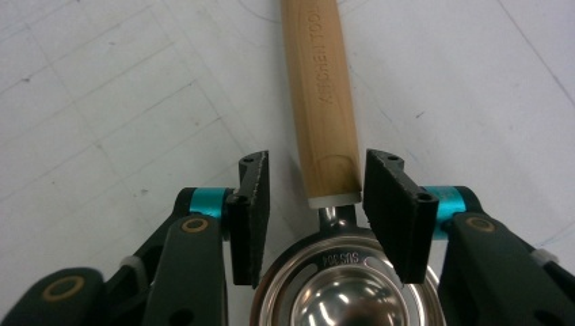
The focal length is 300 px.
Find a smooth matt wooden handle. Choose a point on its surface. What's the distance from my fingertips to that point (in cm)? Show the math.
Where the fingertips would meet: at (310, 180), depth: about 11.2 cm
Smooth matt wooden handle: at (309, 16), depth: about 11.0 cm
Forward = object depth - fingertip depth = 11.0 - 11.2 = -0.2 cm
Right of the fingertips: about 0.0 cm
Down from the fingertips: about -6.1 cm
Total distance = sqrt(forward^2 + right^2 + down^2) = sqrt((-0.2)^2 + 0.0^2 + (-6.1)^2) = 6.1 cm
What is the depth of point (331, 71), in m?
0.11
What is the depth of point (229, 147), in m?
0.12
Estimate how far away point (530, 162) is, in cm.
12.2
